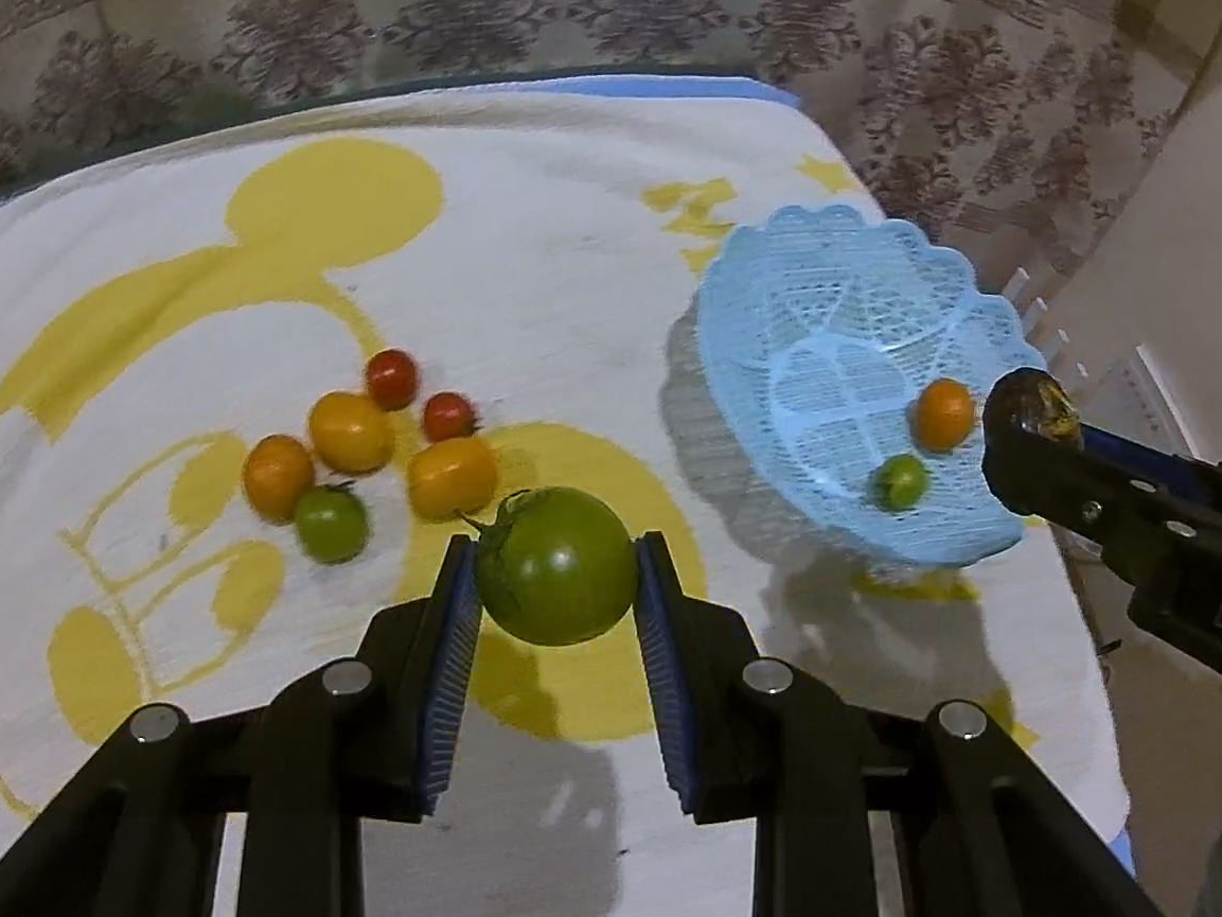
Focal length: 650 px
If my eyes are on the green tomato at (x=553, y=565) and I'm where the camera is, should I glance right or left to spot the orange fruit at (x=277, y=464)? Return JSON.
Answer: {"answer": "left"}
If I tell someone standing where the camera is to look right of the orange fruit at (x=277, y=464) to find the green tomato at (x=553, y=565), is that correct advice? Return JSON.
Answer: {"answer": "yes"}
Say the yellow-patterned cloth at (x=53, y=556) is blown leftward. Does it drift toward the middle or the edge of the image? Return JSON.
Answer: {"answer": "the edge"}
